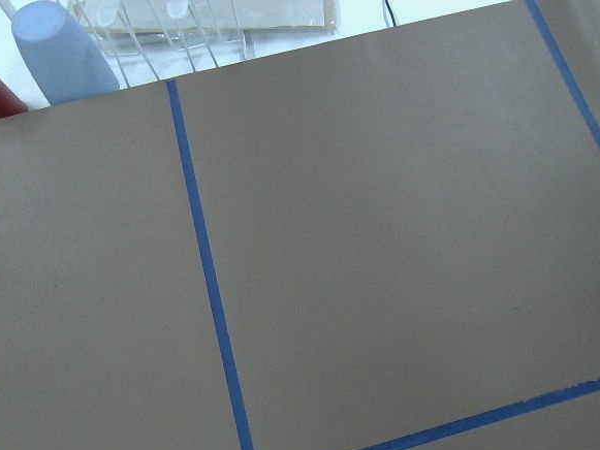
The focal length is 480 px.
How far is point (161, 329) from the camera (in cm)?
42.6
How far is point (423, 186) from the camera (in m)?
0.465
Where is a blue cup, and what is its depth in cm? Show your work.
Pixel: (57, 56)
Opposite edges: (31, 72), (89, 37)
Size in pixels = sqrt((89 - 31)^2 + (72 - 37)^2) = 68 px
True size: about 6.8 cm
Distance = focal length * true size / size in pixels = 480 * 6.8 / 68 = 48.0 cm
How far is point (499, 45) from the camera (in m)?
0.512
